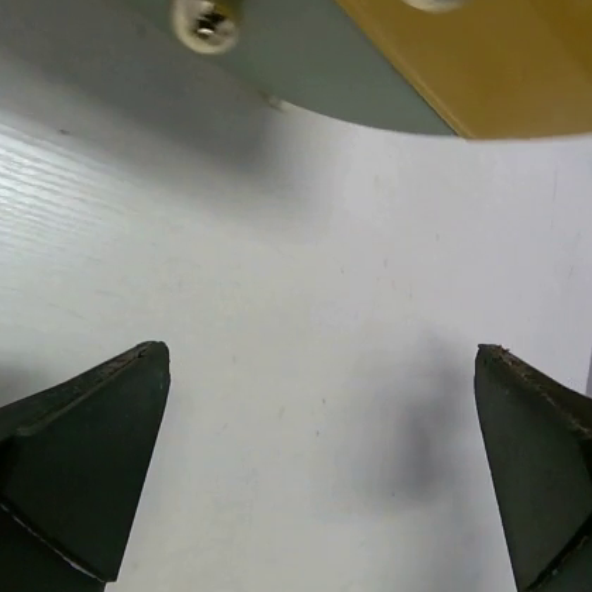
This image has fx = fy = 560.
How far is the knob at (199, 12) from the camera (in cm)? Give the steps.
Physical span ≈ 2.1 cm
Edges: (169, 12), (240, 12)
Apparent span = 240 - 169 = 71 px
Depth = focal length · physical span / apparent span = 560 · 2.1 / 71 = 16.6 cm
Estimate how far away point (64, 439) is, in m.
0.095
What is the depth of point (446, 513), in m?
0.468
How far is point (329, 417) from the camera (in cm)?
33.3
